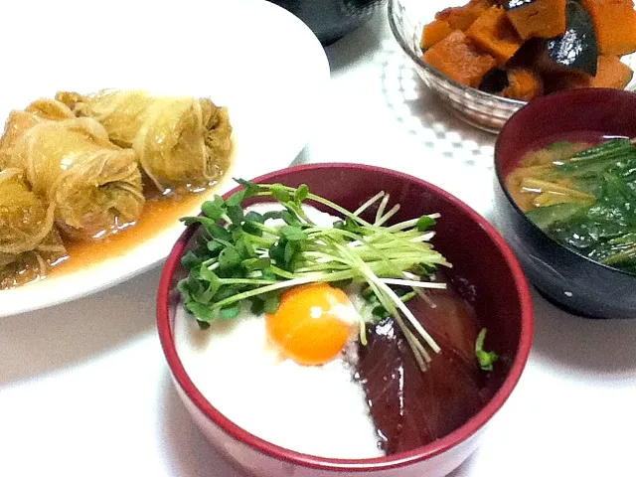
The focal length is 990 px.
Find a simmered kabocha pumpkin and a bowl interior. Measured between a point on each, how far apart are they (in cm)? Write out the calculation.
Simmered kabocha pumpkin: at (459, 59), depth: about 49.1 cm
Bowl interior: at (450, 241), depth: about 39.8 cm
Offset across the image: about 9.2 cm
Depth offset = 49.1 - 39.8 = 9.3 cm
Total distance = sqrt(offset across the image^2 + depth offset^2) = sqrt(9.2^2 + 9.3^2) = 13.1 cm
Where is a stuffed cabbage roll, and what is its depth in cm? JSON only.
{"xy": [163, 134], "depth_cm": 46.1}
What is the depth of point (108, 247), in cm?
44.2
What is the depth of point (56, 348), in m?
0.414
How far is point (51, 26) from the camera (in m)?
0.538
